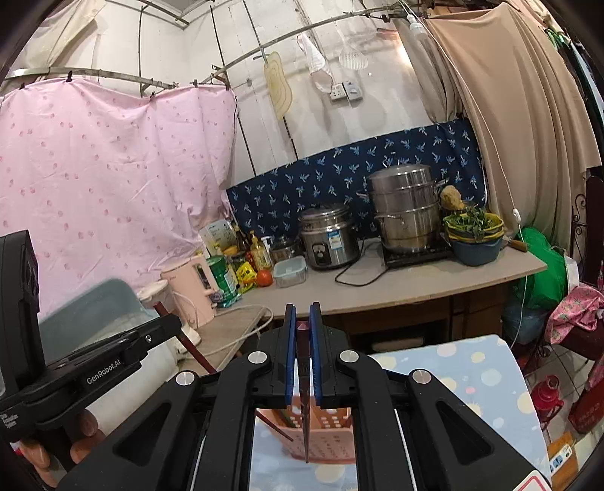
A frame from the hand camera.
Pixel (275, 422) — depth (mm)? 303 mm.
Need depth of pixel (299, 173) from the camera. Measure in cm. 119.7 cm.
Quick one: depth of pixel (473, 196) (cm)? 88.1 cm.
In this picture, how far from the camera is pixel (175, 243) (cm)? 94.0 cm.
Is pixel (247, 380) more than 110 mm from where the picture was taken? No.
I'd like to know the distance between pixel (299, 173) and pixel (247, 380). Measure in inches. 48.2 in.
